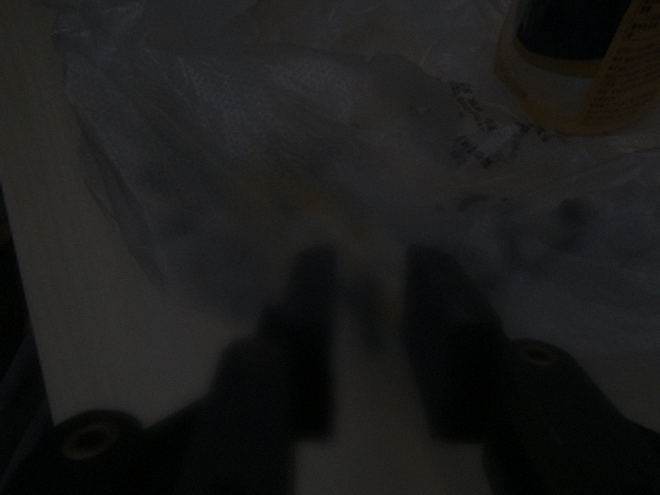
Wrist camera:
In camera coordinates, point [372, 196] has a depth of 14.5 centimetres.
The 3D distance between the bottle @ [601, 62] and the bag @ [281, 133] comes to 10.4 centimetres.
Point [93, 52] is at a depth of 17.6 centimetres.
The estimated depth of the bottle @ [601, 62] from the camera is 13.7 centimetres.
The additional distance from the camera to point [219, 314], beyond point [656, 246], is 4.4 centimetres.
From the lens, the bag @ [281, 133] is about 15.9 centimetres away.
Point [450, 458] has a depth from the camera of 12.9 centimetres.
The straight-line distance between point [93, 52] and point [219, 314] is 11.9 centimetres.
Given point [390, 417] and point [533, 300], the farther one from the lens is point [390, 417].
